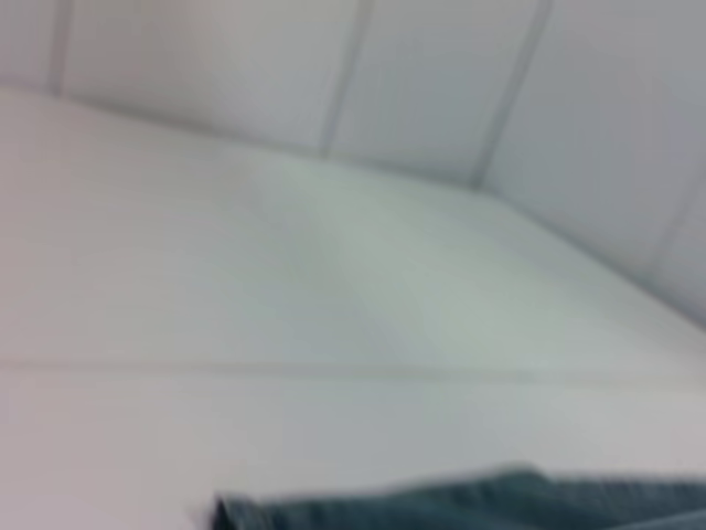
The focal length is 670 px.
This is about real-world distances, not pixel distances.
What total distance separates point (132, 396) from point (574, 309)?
0.553 m

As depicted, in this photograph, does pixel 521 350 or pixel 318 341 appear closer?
pixel 318 341

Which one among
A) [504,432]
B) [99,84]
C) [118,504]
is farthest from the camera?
[99,84]

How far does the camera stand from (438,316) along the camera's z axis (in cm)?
61.5

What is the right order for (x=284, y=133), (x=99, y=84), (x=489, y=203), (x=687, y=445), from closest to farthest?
1. (x=687, y=445)
2. (x=99, y=84)
3. (x=284, y=133)
4. (x=489, y=203)

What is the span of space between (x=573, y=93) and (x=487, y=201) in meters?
0.214

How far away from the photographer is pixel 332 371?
461 millimetres

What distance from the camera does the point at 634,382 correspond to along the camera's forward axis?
0.636 metres

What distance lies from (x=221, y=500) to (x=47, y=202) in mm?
336

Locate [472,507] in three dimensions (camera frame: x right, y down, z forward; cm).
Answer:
(6.8, 12.8, 36.2)

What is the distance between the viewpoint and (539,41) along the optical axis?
1082mm

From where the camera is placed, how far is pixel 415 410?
45.5cm

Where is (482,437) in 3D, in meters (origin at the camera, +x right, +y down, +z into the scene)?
(0.092, 0.114, 0.454)

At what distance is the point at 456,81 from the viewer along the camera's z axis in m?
1.055

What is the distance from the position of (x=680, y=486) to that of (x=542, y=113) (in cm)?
74.3

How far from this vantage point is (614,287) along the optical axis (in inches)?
36.29

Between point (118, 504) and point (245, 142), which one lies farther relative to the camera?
point (245, 142)

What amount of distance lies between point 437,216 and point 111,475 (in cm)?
68.6

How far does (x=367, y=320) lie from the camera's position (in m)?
0.552

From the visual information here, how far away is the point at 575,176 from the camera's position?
104.5 centimetres

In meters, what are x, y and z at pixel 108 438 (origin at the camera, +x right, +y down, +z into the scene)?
(-0.115, 0.083, 0.329)

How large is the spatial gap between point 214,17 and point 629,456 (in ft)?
2.274

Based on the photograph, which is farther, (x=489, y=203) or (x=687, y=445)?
(x=489, y=203)
